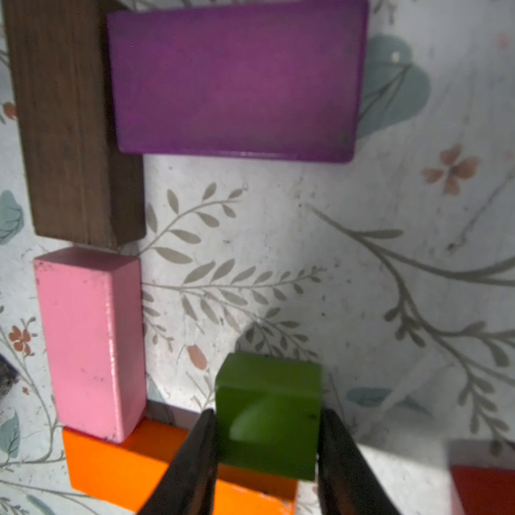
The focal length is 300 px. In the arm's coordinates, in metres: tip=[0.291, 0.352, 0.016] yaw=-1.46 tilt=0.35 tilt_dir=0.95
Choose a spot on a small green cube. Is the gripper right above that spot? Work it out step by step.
Small green cube: pixel (268, 391)
Where the gripper would land: (273, 425)
Gap right in the image ≈ 0.001 m
Gap up in the image ≈ 0.019 m
Image right, in the arm's axes = (cos(yaw), sin(yaw)) = (cos(-1.46), sin(-1.46)) = (0.111, -0.994)
Image up, in the arm's axes = (-sin(yaw), cos(yaw)) = (0.994, 0.111)
Move = gap right · image right + gap up · image up = 0.001 · (0.111, -0.994) + 0.019 · (0.994, 0.111) = (0.019, 0.001) m
Goal = tip + move = (0.291, 0.352) + (0.019, 0.001) = (0.310, 0.353) m
Distance to move = √(0.019² + 0.001²) = 0.019 m
Lined up (within 0.02 m)? 0.019 < 0.02, so yes
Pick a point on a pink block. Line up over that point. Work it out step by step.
Pink block: pixel (87, 281)
Where the gripper would land: (273, 425)
Gap right in the image ≈ -0.056 m
Gap up in the image ≈ 0.043 m
Image right, in the arm's axes = (cos(yaw), sin(yaw)) = (cos(-1.46), sin(-1.46)) = (0.111, -0.994)
Image up, in the arm's axes = (-sin(yaw), cos(yaw)) = (0.994, 0.111)
Move = gap right · image right + gap up · image up = -0.056 · (0.111, -0.994) + 0.043 · (0.994, 0.111) = (0.037, 0.060) m
Goal = tip + move = (0.291, 0.352) + (0.037, 0.060) = (0.328, 0.412) m
Distance to move = √(0.037² + 0.060²) = 0.070 m
Lined up already (within 0.02 m)? 0.070 ≥ 0.02, so no
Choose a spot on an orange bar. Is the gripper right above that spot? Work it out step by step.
Orange bar: pixel (116, 471)
Where the gripper would land: (273, 425)
Gap right in the image ≈ -0.057 m
Gap up in the image ≈ -0.026 m
Image right, in the arm's axes = (cos(yaw), sin(yaw)) = (cos(-1.46), sin(-1.46)) = (0.111, -0.994)
Image up, in the arm's axes = (-sin(yaw), cos(yaw)) = (0.994, 0.111)
Move = gap right · image right + gap up · image up = -0.057 · (0.111, -0.994) + (-0.026) · (0.994, 0.111) = (-0.032, 0.054) m
Goal = tip + move = (0.291, 0.352) + (-0.032, 0.054) = (0.259, 0.406) m
Distance to move = √((-0.032)² + 0.054²) = 0.063 m
Lined up (within 0.02 m)? 0.063 ≥ 0.02, so no
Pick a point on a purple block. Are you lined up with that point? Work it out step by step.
Purple block: pixel (236, 81)
Where the gripper would land: (273, 425)
Gap right in the image ≈ -0.006 m
Gap up in the image ≈ 0.091 m
Image right, in the arm's axes = (cos(yaw), sin(yaw)) = (cos(-1.46), sin(-1.46)) = (0.111, -0.994)
Image up, in the arm's axes = (-sin(yaw), cos(yaw)) = (0.994, 0.111)
Move = gap right · image right + gap up · image up = -0.006 · (0.111, -0.994) + 0.091 · (0.994, 0.111) = (0.090, 0.016) m
Goal = tip + move = (0.291, 0.352) + (0.090, 0.016) = (0.381, 0.368) m
Distance to move = √(0.090² + 0.016²) = 0.091 m
Lined up (within 0.02 m)? 0.091 ≥ 0.02, so no
